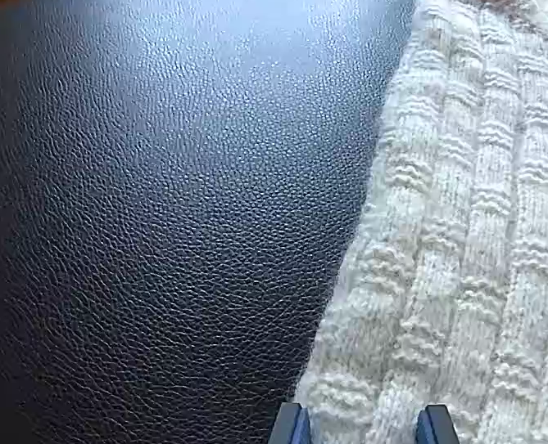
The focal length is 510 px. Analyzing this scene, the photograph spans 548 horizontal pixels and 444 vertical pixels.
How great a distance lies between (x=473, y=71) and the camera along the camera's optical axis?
178 millimetres

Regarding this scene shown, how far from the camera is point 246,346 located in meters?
0.13

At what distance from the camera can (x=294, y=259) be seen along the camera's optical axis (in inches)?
5.83

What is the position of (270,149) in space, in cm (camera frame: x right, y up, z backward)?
(-0.2, 2.5, -17.5)

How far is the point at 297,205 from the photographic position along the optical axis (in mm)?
160

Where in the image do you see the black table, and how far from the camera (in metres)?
(86, 205), 0.163 metres

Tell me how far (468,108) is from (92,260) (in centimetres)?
13.6

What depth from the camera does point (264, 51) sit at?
211 mm

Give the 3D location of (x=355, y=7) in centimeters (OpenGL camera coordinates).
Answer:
(3.7, 10.9, -23.6)

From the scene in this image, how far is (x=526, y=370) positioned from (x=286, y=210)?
86mm

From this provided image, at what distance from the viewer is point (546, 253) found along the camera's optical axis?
0.13 m

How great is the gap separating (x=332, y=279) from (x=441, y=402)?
0.159ft

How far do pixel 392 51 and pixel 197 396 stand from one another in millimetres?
167

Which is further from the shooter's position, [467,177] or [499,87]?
[499,87]

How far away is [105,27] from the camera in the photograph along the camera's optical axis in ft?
0.75

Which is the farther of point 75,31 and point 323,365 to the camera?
point 75,31

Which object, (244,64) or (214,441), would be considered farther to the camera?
(244,64)

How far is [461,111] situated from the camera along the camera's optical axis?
165 millimetres
